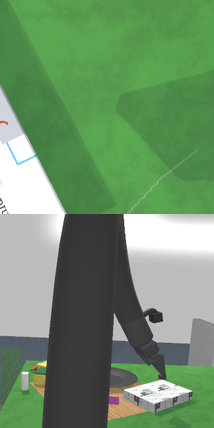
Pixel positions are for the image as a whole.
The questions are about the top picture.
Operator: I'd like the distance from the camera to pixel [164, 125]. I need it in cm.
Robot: 24.6
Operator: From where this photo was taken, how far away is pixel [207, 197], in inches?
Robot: 9.5
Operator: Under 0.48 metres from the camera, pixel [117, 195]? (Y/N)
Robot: Y
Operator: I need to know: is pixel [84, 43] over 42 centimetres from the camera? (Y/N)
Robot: N
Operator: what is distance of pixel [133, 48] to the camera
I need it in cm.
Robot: 25.2
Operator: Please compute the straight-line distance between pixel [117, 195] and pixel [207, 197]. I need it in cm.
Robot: 3.6
